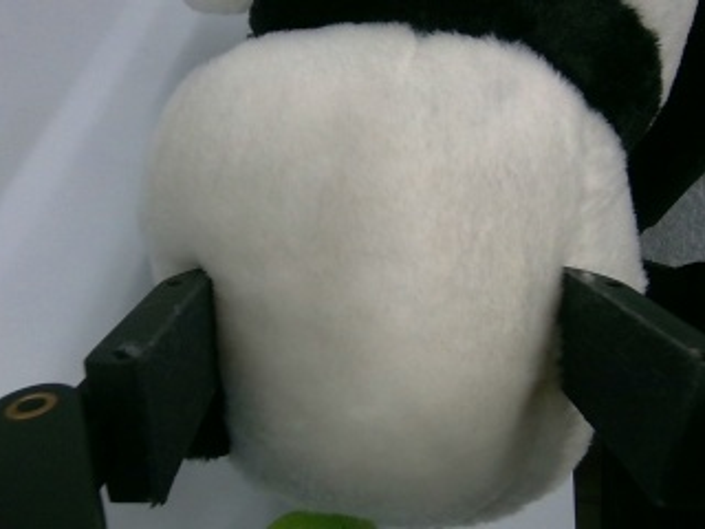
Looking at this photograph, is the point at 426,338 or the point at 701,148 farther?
the point at 701,148

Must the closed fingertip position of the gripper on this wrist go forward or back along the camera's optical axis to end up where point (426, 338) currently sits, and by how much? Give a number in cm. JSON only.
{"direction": "back", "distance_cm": 3.7}

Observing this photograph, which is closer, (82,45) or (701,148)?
(82,45)

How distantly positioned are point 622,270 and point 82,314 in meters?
0.174

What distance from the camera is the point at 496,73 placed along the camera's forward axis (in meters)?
0.085

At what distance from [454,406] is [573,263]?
3.7 centimetres

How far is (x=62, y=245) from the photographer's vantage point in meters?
0.184

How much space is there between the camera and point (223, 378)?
0.093 metres

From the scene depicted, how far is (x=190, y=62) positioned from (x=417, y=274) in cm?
20.6

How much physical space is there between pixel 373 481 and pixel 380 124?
61mm

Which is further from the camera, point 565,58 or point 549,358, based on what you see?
point 565,58

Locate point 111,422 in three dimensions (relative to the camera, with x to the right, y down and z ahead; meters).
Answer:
(-0.032, 0.021, 0.062)

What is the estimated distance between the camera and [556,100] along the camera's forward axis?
8.8 centimetres

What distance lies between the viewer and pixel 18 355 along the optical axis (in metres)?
0.165

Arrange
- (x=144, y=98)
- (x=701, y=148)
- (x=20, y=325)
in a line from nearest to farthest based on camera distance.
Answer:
(x=20, y=325), (x=144, y=98), (x=701, y=148)

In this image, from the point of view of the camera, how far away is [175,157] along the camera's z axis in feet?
0.283

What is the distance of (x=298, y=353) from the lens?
8.1 cm

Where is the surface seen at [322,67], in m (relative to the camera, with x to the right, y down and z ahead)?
(-0.005, -0.035, 0.084)

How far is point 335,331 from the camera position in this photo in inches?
3.07

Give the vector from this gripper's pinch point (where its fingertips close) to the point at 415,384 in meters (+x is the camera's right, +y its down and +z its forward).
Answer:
(0.003, 0.012, -0.037)

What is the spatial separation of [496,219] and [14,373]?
0.170 m

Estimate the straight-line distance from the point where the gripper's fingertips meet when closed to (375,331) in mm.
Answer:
38

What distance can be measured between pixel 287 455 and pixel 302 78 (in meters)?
0.068

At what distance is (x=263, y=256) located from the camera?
80 mm

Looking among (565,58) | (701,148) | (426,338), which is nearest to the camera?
(426,338)

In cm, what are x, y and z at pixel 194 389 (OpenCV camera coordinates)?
(-2.6, 2.1, 7.9)

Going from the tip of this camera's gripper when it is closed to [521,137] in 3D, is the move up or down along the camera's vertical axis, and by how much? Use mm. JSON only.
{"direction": "up", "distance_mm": 30}
